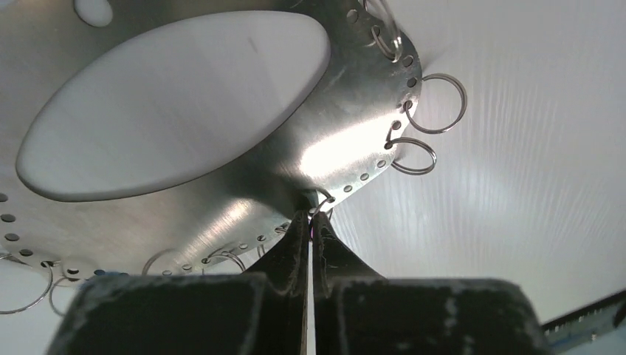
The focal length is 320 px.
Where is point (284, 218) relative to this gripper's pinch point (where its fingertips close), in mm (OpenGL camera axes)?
(-13, -1, -1)

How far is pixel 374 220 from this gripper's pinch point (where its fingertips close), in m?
0.039

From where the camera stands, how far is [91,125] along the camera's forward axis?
0.333 ft

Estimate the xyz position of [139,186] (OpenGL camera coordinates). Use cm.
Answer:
(-6.7, -0.3, -12.0)

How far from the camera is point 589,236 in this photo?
0.257m

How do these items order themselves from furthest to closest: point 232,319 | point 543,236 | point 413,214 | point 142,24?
point 543,236, point 413,214, point 142,24, point 232,319

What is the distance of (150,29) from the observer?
3.48 inches

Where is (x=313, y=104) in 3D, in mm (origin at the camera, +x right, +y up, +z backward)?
(0, 27, -117)

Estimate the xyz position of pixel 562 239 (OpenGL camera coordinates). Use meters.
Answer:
(0.196, -0.048, -0.248)

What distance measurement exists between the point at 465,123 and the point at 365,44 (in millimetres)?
66

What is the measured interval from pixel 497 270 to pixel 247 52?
249 millimetres

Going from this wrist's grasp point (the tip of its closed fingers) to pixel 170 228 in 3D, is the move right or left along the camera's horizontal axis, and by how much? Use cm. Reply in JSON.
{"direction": "left", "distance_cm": 6.0}

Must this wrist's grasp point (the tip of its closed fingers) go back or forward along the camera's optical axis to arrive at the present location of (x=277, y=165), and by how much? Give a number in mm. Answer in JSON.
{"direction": "back", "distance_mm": 19}

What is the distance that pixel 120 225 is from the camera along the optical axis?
129 millimetres

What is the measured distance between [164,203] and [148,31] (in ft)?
0.216

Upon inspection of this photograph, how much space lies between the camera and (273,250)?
0.315 feet

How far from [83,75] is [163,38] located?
26mm

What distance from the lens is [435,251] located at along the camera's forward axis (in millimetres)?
206

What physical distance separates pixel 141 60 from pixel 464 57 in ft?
0.374

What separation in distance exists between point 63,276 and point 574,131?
260 mm

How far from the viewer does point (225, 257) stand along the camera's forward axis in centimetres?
15.6

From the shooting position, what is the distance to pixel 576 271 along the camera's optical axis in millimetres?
298

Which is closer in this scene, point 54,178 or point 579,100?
point 54,178

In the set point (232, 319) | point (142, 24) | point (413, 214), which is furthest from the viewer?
point (413, 214)

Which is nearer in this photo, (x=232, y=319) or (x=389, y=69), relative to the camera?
(x=232, y=319)

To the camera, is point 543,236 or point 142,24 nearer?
point 142,24

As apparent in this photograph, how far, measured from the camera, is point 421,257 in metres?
0.205
